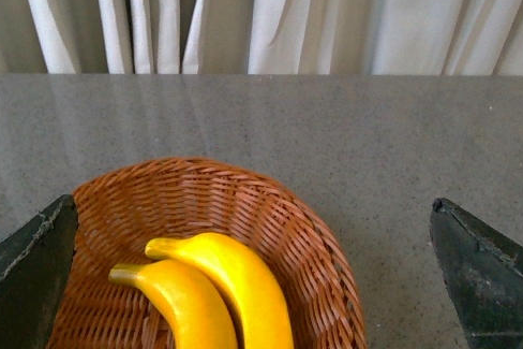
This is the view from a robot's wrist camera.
Shift needed to aim at the basket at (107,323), excluding any forward motion in centimeters? -> 9.0 to the left / 21.9 down
fingertips to the basket, forward component along the tool axis only in centimeters? -> 11.6
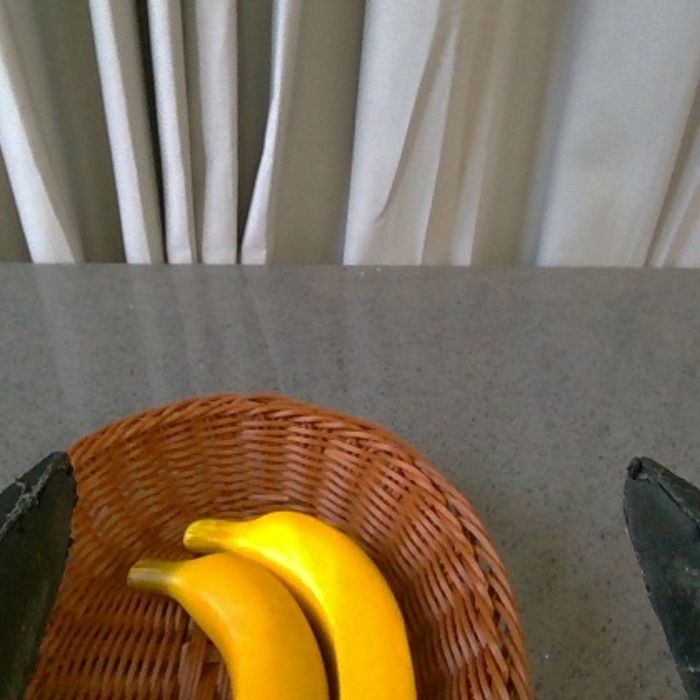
Shift needed to aim at the basket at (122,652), excluding any forward motion in centimeters? -> 9.0 to the left / 21.9 down
fingertips to the basket, forward component along the tool axis only in centimeters? -> 11.6
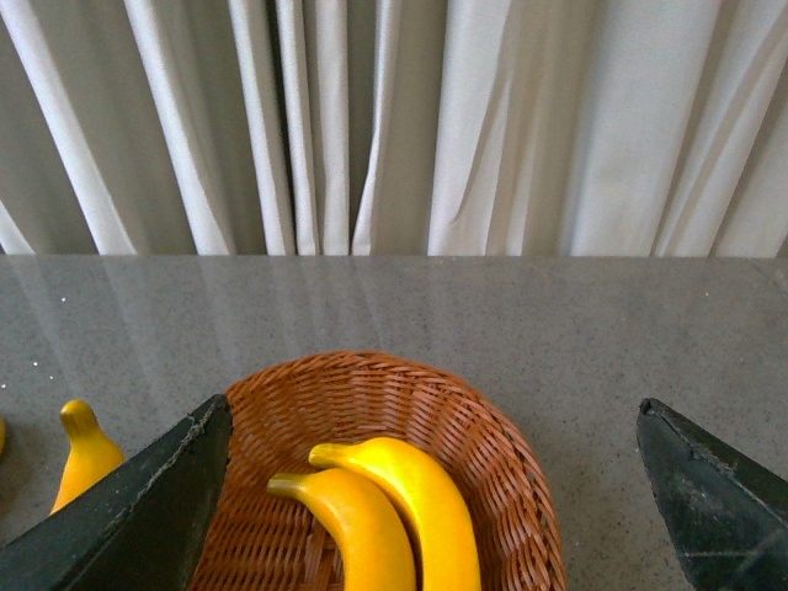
Shift needed to aim at the bent banana at (94,456), excluding any forward motion in centimeters? -> 19.3 to the left / 16.2 down
fingertips to the basket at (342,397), forward component along the tool axis only in centimeters? -> 21.3
